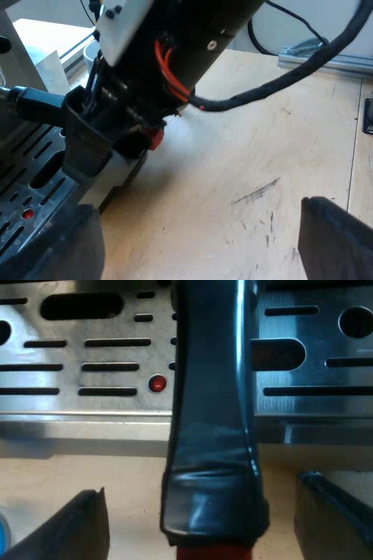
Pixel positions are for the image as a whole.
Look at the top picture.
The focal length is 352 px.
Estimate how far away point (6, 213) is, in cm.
32.8
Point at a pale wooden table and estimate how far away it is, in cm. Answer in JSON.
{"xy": [244, 151], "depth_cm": 45.6}
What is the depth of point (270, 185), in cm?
41.3
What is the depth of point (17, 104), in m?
0.281
